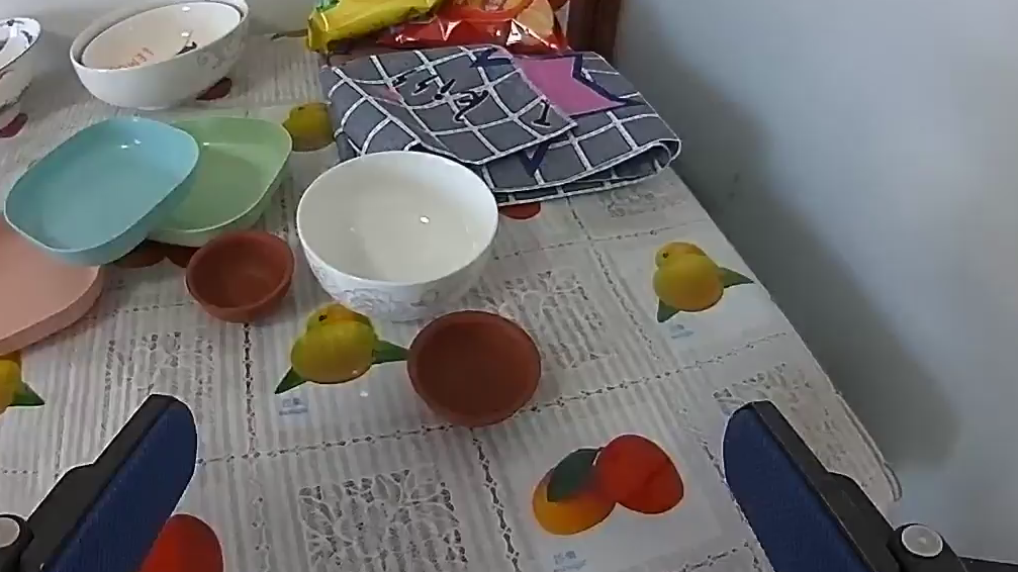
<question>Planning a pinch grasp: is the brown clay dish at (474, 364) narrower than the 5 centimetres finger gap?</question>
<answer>No.</answer>
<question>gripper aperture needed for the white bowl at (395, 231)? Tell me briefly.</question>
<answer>About 11.9 centimetres across.</answer>
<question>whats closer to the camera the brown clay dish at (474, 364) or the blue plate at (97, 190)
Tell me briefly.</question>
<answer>The brown clay dish is closest.</answer>
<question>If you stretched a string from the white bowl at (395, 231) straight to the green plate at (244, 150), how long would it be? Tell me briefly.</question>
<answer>Estimated: 18.1 centimetres.</answer>
